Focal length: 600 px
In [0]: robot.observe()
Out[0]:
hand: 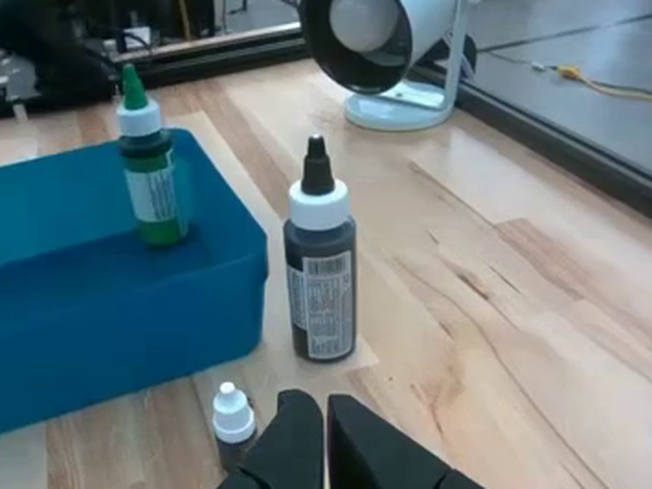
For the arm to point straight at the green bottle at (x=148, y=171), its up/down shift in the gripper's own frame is 4 mm up.
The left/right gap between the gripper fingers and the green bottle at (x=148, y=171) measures 87 mm left.
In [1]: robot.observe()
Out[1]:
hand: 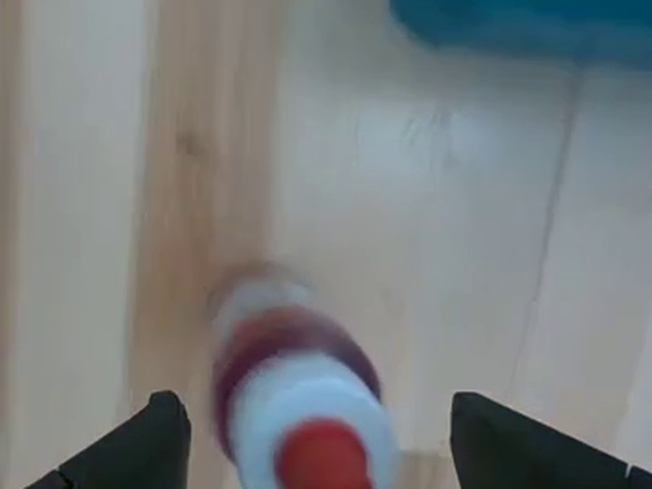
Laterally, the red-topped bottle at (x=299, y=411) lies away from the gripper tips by 5 mm left.
